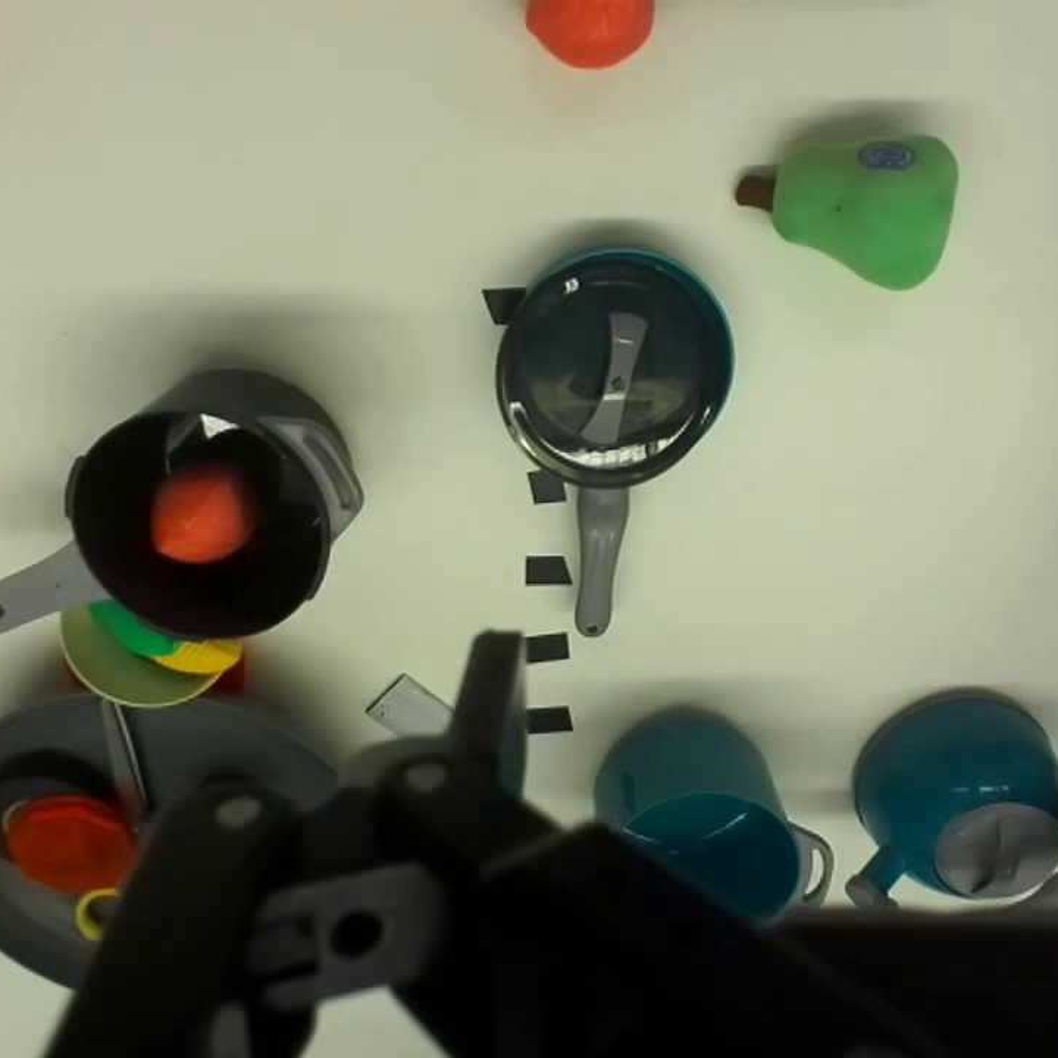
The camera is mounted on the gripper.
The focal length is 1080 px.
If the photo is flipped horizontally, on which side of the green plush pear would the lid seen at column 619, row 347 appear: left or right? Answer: Right
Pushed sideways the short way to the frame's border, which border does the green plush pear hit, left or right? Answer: Right
